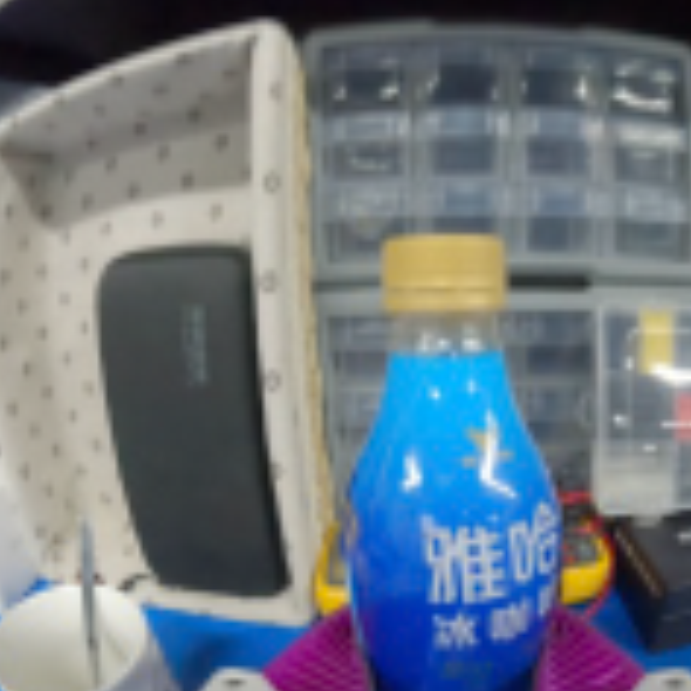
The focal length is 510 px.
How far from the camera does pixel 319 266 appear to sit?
0.34 metres

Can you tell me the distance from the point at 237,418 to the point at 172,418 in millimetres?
40

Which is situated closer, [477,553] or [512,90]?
[477,553]

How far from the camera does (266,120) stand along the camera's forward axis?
240mm

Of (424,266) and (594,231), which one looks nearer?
(424,266)

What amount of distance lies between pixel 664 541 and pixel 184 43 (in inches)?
15.85

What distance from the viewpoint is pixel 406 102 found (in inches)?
12.38

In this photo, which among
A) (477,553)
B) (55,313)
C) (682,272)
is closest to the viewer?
(477,553)

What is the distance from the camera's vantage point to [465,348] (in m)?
0.10

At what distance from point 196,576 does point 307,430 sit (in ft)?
0.42

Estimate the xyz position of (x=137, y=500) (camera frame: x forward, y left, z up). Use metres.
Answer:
(0.296, 0.136, -0.093)

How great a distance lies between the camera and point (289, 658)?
0.10 metres

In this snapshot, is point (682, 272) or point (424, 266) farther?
point (682, 272)

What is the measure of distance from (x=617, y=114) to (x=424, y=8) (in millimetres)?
200

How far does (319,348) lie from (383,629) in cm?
25.5

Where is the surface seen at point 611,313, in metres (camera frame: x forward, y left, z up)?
(0.279, -0.159, 0.022)

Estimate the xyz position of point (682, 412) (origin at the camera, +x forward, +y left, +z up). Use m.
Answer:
(0.262, -0.203, -0.038)

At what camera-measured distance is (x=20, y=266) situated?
0.34 meters

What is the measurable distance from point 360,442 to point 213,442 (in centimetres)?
12.0

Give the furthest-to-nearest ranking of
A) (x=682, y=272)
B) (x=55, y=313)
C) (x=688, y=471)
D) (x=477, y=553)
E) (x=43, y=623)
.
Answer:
(x=55, y=313)
(x=682, y=272)
(x=688, y=471)
(x=43, y=623)
(x=477, y=553)

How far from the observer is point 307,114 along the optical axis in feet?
1.06

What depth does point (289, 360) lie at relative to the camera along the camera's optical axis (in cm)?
26.7

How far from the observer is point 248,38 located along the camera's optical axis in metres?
0.23
